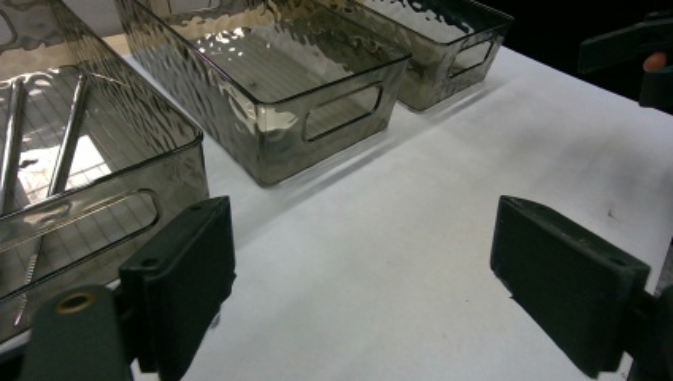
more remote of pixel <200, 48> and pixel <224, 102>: Pixel <200, 48>.
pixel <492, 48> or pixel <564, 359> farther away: Pixel <492, 48>.
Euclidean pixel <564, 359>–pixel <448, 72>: 10.8 in.
